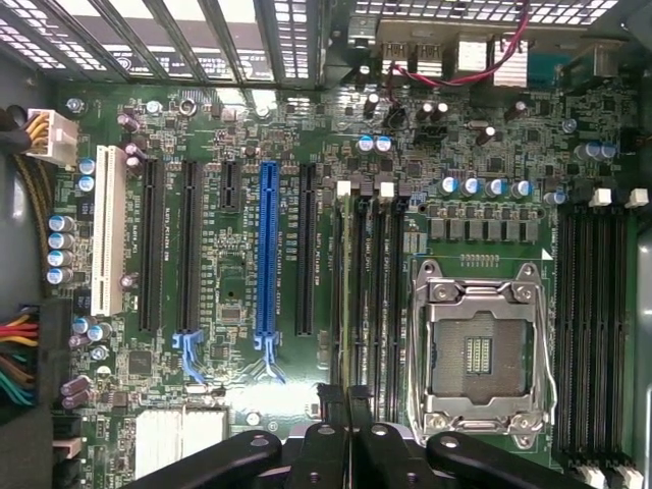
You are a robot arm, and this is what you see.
How do the surface at x=554, y=335 and the surface at x=615, y=32 compare, which is closer to the camera?
=> the surface at x=615, y=32
Looking at this photo, what's the depth of the motherboard located at x=229, y=276? Round it.
=> 0.22 m
Which one's nearer, the surface at x=125, y=52 or the empty processor socket located at x=477, y=350?
=> the surface at x=125, y=52
Distance, the motherboard located at x=229, y=276 to the empty processor socket located at x=477, y=350? Round it.
=> 0.14 m
Report the point-to-point distance between the surface at x=482, y=97 and the surface at x=554, y=335. Round it.
=> 0.14 m
